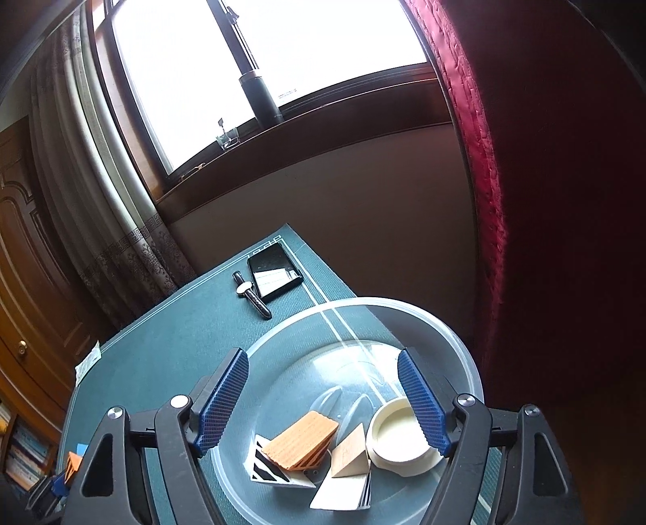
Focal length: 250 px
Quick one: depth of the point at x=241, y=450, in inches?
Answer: approximately 7.1 inches
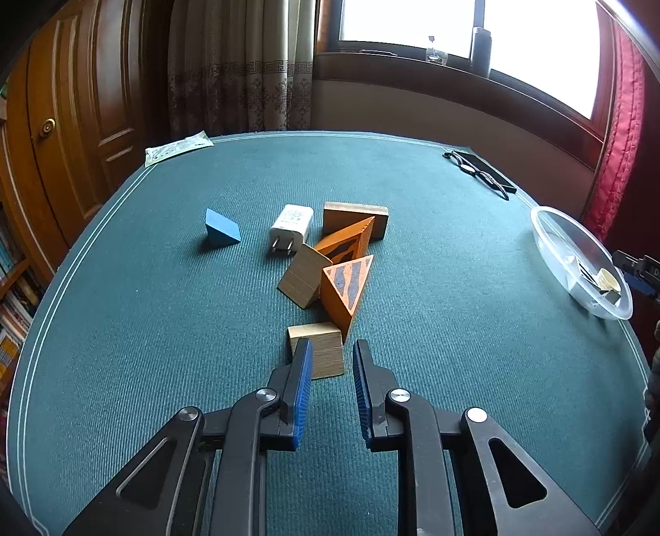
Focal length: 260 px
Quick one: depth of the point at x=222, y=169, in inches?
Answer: approximately 13.5 inches
